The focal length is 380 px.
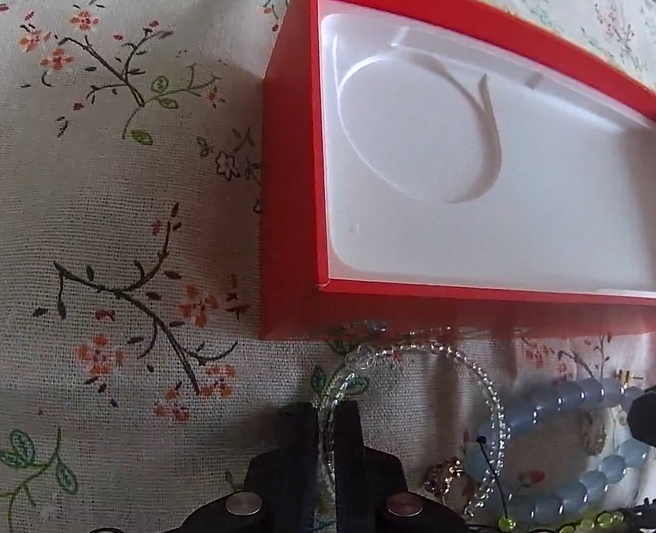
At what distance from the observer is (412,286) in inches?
3.04

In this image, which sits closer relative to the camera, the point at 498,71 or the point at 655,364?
the point at 498,71

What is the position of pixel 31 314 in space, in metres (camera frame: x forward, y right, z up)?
(0.094, -0.074, -0.011)

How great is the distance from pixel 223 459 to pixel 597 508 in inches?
5.60

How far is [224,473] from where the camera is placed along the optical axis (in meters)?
0.104

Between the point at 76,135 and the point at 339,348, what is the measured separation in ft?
0.333

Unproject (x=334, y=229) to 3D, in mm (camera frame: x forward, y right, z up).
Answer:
(95, 1, 8)

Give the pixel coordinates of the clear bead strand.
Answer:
[475,375]

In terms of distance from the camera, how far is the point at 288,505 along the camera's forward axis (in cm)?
7.7

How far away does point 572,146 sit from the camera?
5.40 inches

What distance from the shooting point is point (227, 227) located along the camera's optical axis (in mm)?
122

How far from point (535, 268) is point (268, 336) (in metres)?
0.075

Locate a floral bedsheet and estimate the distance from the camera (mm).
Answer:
[26,187], 104 mm

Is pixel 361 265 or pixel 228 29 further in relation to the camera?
pixel 228 29

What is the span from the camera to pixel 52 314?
9.6 centimetres

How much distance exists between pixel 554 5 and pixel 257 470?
1.273 feet

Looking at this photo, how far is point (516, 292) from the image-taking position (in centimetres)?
8.4

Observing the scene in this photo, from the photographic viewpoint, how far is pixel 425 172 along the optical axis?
11.5 centimetres

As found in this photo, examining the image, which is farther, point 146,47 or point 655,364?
point 655,364

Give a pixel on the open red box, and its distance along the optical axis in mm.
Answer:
(293, 224), 89 mm
